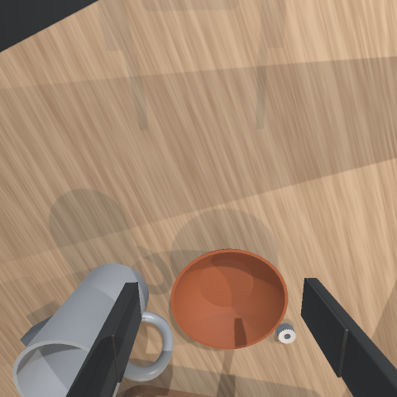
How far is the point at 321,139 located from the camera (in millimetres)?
211

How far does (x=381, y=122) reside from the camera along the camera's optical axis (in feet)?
0.678

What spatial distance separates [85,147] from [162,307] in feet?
0.639

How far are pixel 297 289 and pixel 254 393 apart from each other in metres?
0.163

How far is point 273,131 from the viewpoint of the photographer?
8.28 inches

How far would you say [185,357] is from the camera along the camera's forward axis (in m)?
0.280

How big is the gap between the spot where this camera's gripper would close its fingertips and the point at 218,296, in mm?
141

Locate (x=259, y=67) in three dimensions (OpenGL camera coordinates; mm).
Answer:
(54, 116, -197)

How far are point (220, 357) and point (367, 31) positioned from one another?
371mm

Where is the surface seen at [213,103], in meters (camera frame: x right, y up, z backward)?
(0.014, 0.087, -0.205)

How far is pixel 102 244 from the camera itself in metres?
0.243

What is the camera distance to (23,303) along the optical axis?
0.264m

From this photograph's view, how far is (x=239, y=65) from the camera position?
0.197 meters

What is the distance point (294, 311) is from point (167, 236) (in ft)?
0.569

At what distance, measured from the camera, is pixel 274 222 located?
0.764 ft

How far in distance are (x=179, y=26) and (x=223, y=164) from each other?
12.4 centimetres

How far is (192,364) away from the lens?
28.2cm

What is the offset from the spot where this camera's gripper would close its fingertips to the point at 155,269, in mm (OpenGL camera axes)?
(-61, -24, -126)

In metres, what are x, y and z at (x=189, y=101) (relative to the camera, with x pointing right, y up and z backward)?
(-0.008, 0.090, -0.205)

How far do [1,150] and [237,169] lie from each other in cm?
23.4
